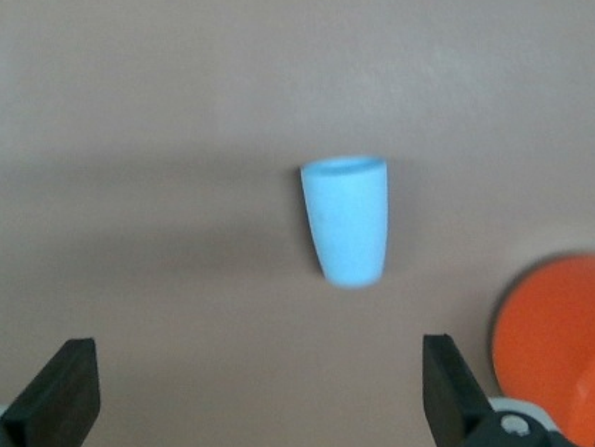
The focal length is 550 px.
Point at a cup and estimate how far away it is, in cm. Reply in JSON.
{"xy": [346, 220], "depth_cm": 47.7}
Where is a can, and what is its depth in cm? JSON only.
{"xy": [594, 342], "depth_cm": 39.3}
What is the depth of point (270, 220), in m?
0.543
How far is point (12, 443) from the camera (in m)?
0.109
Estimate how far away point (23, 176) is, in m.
0.545
